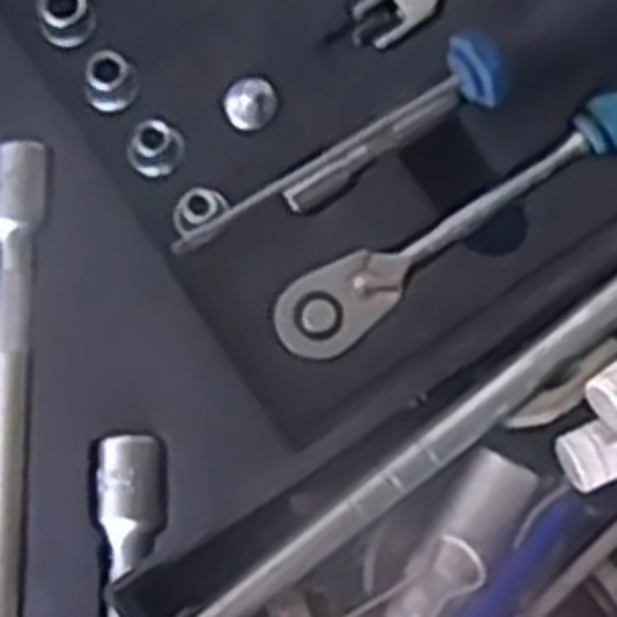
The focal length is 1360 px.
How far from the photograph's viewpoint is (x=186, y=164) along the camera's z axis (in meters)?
0.416

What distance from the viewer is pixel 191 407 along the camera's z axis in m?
0.397

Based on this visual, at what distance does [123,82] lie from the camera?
0.419m

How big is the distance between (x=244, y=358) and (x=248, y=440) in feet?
0.080

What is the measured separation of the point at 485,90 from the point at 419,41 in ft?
0.111

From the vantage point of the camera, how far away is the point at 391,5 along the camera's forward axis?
0.433 meters

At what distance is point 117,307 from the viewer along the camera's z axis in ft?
1.323

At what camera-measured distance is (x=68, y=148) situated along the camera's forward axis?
0.415m

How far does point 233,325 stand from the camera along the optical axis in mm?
403

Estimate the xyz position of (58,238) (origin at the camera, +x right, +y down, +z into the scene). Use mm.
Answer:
(-75, -21, 409)

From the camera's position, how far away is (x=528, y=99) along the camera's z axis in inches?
16.54

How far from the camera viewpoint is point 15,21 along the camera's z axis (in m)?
0.425

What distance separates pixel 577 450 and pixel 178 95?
166 mm

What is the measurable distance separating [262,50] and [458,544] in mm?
167

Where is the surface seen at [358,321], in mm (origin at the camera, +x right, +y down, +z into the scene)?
(15, 4, 408)

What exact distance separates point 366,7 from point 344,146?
1.84 inches

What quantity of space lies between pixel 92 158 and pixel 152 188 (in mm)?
20

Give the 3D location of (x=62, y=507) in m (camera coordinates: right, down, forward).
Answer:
(-0.072, 0.058, 0.392)
